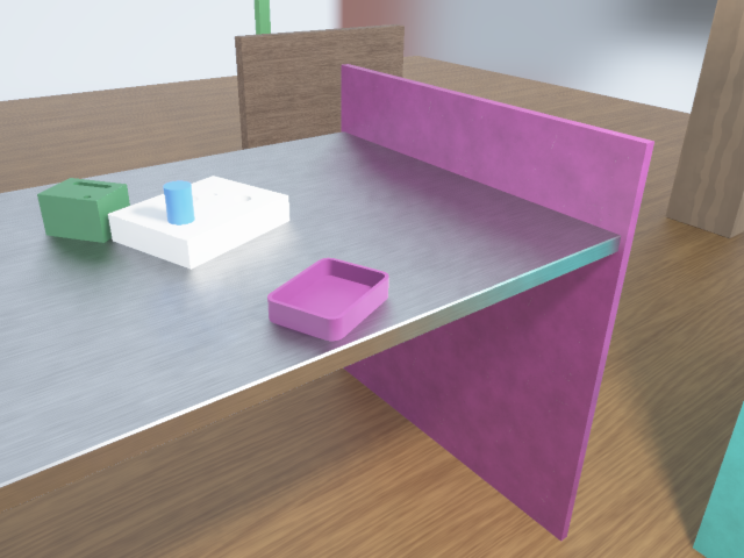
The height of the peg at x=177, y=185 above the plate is 54 millimeters.
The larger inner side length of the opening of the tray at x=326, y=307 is 131 millimeters.
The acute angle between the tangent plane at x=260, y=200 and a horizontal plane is 1°.
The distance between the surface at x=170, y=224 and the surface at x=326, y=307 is 289 millimeters.
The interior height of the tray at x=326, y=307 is 25 millimeters.
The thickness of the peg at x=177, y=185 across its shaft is 39 millimeters.
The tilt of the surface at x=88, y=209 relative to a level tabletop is 90°.
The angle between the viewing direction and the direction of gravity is 63°.
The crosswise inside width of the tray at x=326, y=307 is 95 millimeters.
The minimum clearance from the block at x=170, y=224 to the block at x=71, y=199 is 8 millimeters.
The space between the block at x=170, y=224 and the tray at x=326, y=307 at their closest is 167 millimeters.
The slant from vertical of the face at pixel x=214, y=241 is 0°.
